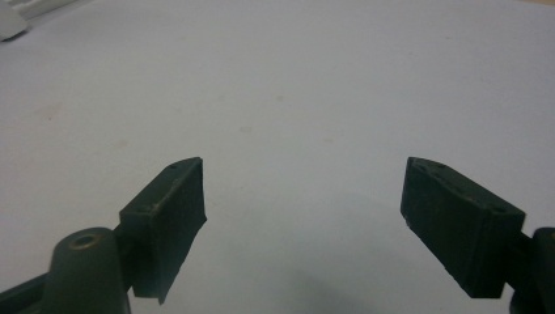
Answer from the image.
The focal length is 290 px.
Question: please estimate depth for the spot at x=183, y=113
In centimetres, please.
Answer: 22.2 cm.

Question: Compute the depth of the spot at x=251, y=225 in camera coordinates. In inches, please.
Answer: 6.0 in.

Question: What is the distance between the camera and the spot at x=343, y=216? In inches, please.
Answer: 6.0 in.

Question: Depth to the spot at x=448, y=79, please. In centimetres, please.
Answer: 23.3 cm.

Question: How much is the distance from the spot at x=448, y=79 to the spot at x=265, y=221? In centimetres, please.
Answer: 19.5 cm.

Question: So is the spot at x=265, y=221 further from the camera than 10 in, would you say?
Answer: No.

